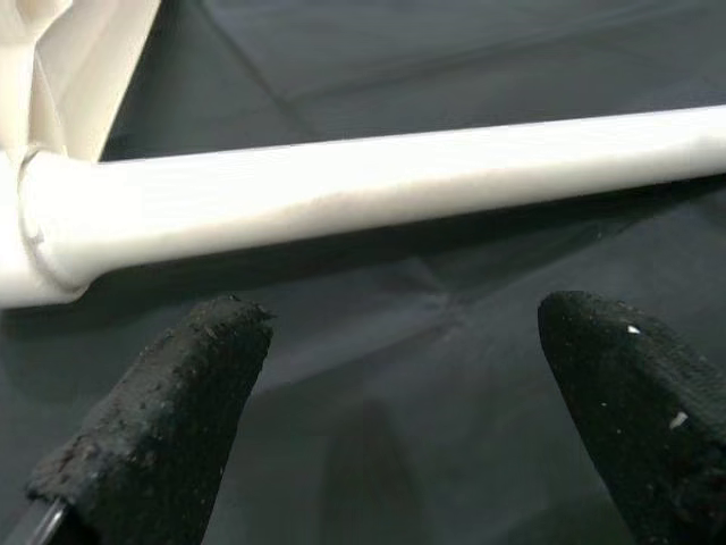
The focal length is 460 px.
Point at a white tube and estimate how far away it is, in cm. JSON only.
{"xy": [94, 220], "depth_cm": 13.7}
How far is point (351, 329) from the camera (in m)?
0.17
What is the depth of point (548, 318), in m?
0.10
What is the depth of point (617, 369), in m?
0.07
